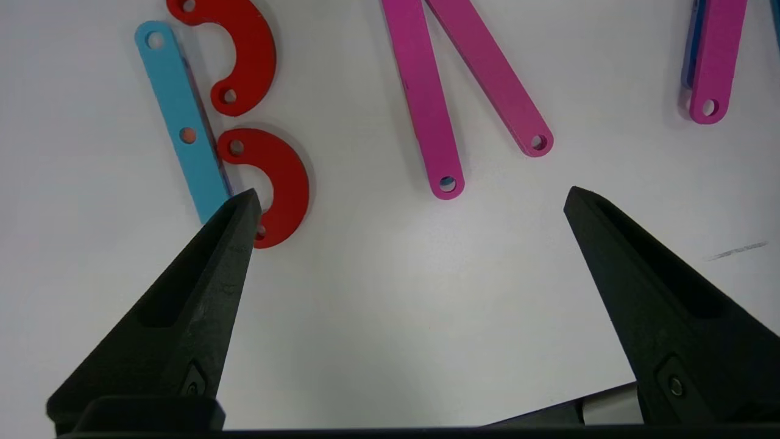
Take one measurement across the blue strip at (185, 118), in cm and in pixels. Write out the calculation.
True span ≈ 2.2 cm
Opposite edges: (166, 126), (203, 112)
Span in the image = √((203 - 166)² + (126 - 112)²) = 40 px
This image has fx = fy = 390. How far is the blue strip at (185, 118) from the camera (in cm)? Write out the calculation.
Depth = focal length · true span / span in the image = 390 · 2.2 / 40 = 21.5 cm
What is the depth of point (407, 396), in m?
0.269
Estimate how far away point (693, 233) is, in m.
0.248
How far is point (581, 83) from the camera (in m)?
0.227
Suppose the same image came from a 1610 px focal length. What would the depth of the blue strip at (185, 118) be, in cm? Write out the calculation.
Depth = focal length · true span / span in the image = 1610 · 2.2 / 40 = 88.6 cm
